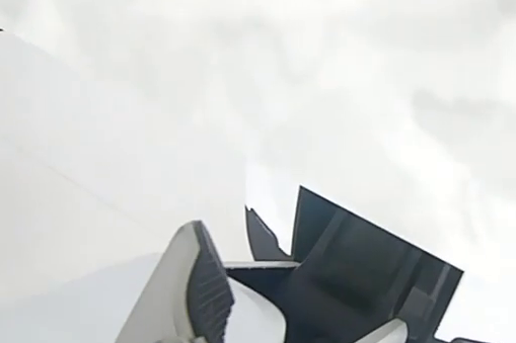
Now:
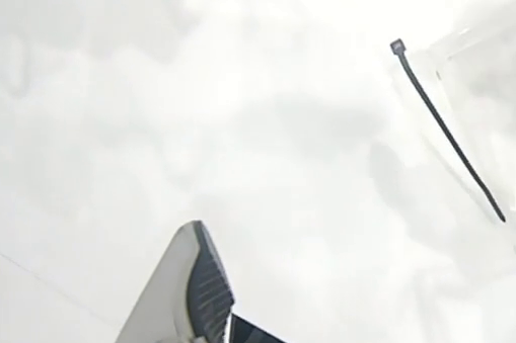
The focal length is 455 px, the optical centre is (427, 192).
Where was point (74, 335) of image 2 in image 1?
[131, 251]
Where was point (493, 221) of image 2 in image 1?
out of view
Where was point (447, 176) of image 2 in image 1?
out of view
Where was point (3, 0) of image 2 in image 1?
out of view
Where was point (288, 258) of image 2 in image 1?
[406, 153]
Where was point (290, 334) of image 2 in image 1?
[401, 227]
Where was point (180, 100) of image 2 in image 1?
out of view
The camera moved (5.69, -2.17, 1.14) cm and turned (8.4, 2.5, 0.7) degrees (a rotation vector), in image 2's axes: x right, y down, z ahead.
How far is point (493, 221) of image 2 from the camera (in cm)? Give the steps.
Same point in image 1: out of view, so can't triangulate
Depth ≈ 21.4 cm
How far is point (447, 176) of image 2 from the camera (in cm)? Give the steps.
Same point in image 1: out of view, so can't triangulate
Depth ≈ 21.5 cm
